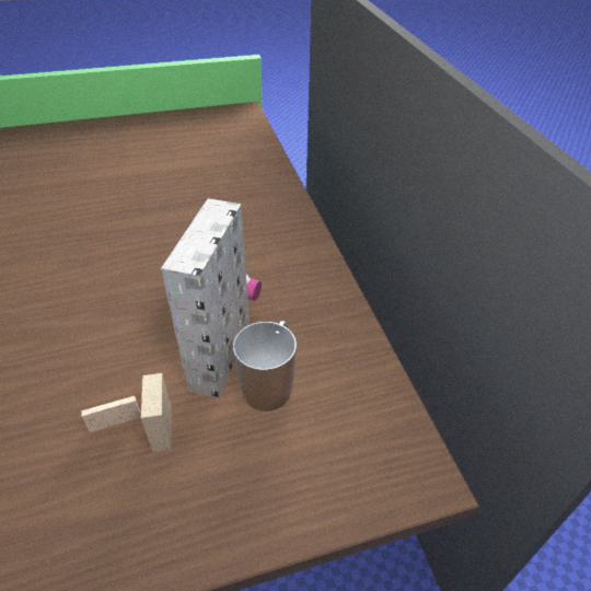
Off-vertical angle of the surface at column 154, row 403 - 89°
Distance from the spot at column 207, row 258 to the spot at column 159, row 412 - 17.4cm
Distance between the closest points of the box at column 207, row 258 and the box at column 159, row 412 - 3.0cm
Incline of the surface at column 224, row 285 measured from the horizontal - 90°
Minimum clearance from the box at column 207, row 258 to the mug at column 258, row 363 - 1.9cm
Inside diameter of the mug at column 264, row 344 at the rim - 7.1cm
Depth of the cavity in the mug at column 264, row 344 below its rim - 8.4cm
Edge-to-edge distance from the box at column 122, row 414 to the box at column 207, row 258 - 6.3cm
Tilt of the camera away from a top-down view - 46°
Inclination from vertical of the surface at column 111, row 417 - 0°
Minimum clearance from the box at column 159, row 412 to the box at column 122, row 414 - 1.5cm
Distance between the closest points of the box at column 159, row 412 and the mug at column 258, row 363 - 8.4cm
